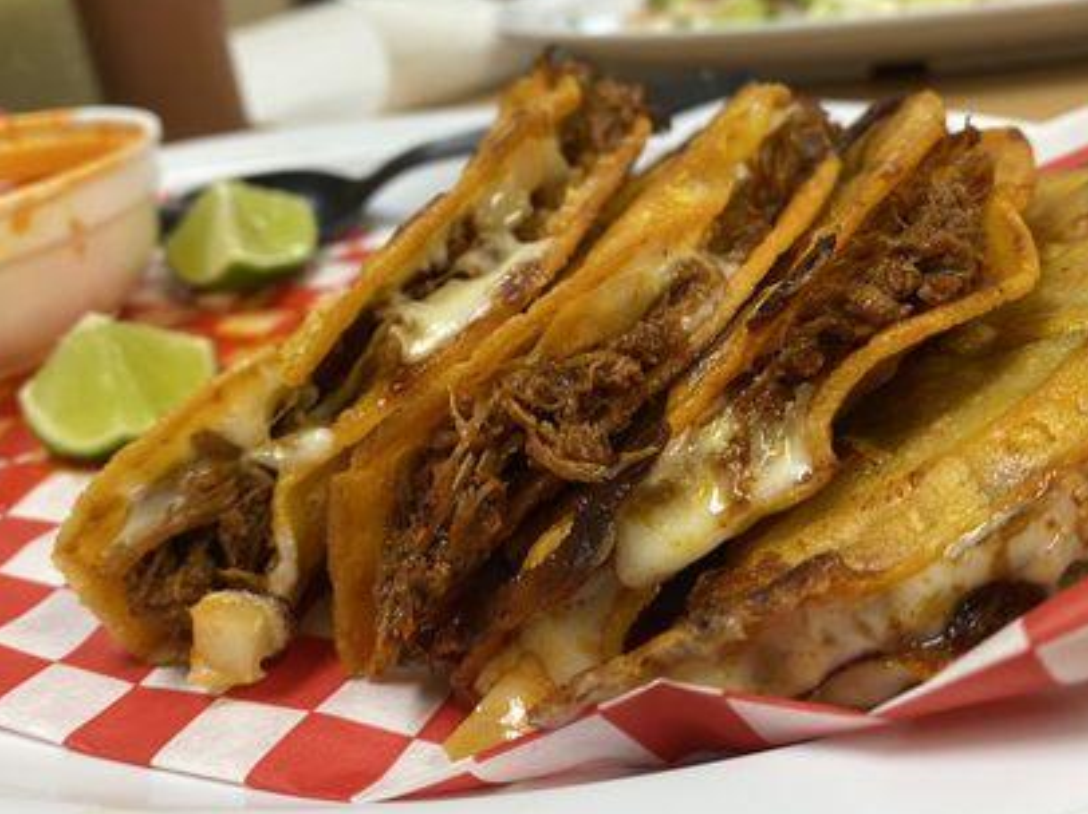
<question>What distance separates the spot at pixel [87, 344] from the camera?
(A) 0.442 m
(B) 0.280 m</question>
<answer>(A) 0.442 m</answer>
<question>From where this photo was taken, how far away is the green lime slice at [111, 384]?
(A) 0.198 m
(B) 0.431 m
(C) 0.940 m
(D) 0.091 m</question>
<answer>(B) 0.431 m</answer>
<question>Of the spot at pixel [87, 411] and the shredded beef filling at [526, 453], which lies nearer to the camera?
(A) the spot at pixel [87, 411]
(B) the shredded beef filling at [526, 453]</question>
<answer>(B) the shredded beef filling at [526, 453]</answer>
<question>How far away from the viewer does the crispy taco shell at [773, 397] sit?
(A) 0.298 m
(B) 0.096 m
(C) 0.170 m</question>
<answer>(A) 0.298 m</answer>
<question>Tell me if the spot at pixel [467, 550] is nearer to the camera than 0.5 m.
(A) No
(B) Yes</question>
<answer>(B) Yes</answer>
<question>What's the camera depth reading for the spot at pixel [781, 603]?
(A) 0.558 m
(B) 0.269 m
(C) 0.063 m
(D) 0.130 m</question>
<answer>(B) 0.269 m</answer>
